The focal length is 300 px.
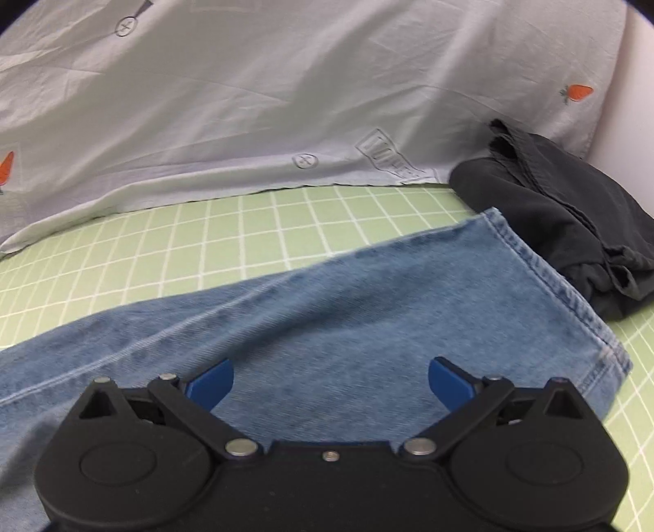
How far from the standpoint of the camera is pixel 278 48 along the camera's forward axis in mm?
253

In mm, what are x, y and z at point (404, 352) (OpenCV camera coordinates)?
(44, 41, 182)

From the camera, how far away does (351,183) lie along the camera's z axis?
14.04 inches

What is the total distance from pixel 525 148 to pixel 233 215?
340 mm

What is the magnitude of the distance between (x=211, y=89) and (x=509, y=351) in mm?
381

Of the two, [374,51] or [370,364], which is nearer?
[370,364]

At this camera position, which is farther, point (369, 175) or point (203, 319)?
point (369, 175)

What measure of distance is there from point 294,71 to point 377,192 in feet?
0.569

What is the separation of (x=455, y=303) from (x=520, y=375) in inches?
2.98

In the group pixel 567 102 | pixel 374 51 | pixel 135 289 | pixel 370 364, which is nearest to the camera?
pixel 370 364

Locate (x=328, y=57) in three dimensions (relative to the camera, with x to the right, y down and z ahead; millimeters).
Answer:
(-6, -245, 263)

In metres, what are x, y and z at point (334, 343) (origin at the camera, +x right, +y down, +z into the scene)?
(0.000, 0.035, 0.184)

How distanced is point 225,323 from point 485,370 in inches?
6.57

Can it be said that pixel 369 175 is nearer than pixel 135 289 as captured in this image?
No

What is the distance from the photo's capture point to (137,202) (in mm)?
312

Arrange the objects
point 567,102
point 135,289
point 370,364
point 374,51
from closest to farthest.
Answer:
point 370,364 → point 135,289 → point 374,51 → point 567,102

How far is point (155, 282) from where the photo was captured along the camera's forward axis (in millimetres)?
234

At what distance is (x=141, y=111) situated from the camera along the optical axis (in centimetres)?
25.9

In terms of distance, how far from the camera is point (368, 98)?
0.303 meters

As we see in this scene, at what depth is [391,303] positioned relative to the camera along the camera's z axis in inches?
8.40

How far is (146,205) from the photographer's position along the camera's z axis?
1.039 ft

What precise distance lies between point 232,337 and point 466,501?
0.157 meters

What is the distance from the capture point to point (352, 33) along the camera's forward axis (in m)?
0.243
